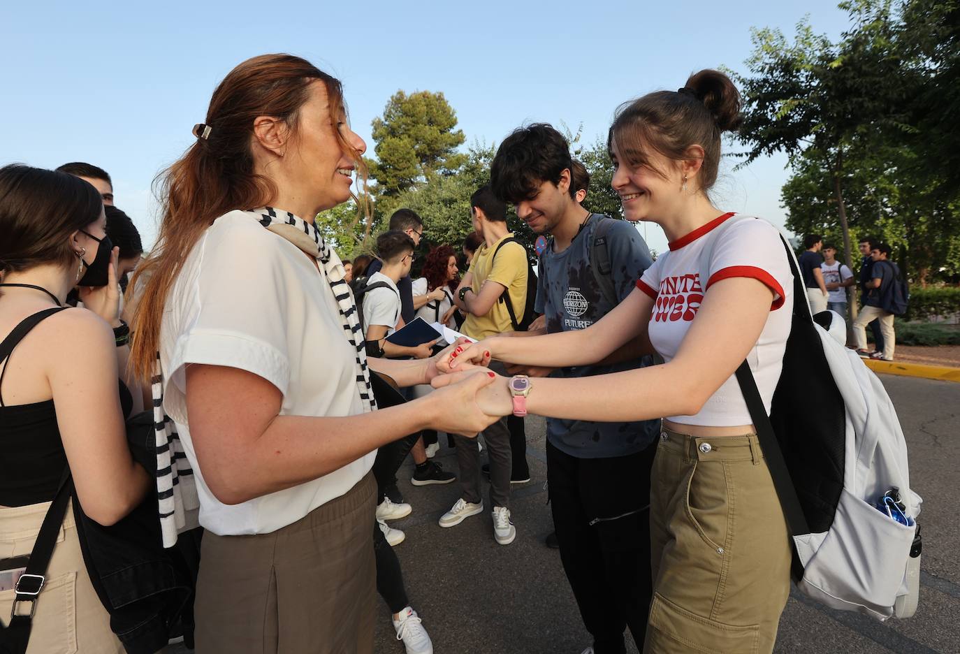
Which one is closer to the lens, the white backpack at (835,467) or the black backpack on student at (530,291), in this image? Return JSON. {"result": "white backpack"}
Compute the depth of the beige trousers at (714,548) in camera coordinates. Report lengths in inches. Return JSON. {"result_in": 29.3}
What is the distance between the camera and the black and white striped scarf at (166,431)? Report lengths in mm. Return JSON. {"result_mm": 732}
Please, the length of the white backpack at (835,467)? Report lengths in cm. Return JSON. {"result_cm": 50.3}
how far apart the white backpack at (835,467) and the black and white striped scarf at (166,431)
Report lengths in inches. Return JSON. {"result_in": 31.3}
